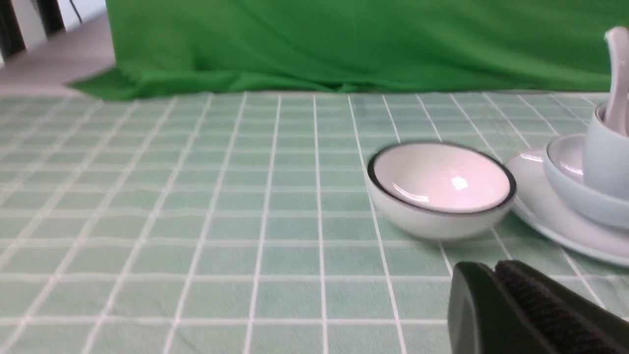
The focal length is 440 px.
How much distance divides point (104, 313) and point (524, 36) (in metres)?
0.604

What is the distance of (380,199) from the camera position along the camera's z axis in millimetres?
326

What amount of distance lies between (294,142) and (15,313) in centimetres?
29.8

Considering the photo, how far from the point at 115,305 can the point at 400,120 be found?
15.04 inches

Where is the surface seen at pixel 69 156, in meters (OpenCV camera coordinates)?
(-0.252, -0.027, 0.455)

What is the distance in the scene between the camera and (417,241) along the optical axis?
0.353 meters

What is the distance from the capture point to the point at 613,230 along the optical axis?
0.358 m

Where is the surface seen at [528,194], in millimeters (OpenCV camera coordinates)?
(191, 11, 401)

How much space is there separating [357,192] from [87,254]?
22.7 centimetres

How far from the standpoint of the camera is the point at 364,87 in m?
0.628

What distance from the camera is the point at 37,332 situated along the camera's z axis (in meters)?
0.270

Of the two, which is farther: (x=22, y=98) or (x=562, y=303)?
(x=22, y=98)

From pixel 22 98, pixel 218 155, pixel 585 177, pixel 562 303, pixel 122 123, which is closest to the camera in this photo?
pixel 562 303

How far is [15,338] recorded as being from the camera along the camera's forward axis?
0.871ft

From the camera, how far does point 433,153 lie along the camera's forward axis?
38.9 cm

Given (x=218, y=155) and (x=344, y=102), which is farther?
(x=344, y=102)

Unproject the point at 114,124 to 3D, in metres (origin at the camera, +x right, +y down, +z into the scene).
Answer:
(-0.235, -0.067, 0.519)

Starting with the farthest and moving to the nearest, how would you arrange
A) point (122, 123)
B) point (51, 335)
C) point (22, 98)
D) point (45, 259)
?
point (22, 98)
point (122, 123)
point (45, 259)
point (51, 335)

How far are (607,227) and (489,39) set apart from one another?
34.5 centimetres

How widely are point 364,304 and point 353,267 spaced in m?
0.036

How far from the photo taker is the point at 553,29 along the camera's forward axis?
0.610m

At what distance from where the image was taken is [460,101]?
1.976ft

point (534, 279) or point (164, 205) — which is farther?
point (164, 205)
